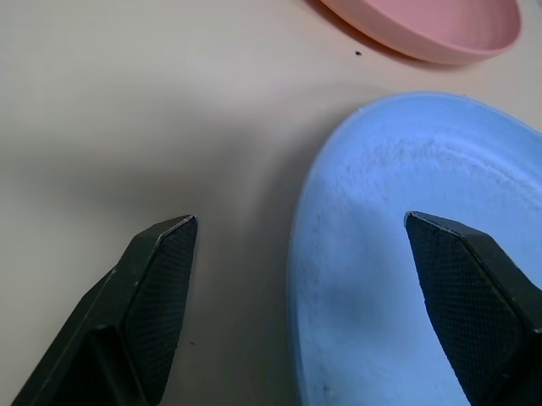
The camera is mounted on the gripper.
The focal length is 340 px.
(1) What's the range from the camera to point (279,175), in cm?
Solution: 13
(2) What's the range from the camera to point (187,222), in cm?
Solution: 9
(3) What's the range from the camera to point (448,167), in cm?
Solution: 16
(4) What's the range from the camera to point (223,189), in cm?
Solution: 12
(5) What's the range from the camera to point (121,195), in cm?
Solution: 11
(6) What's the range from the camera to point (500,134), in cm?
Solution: 17
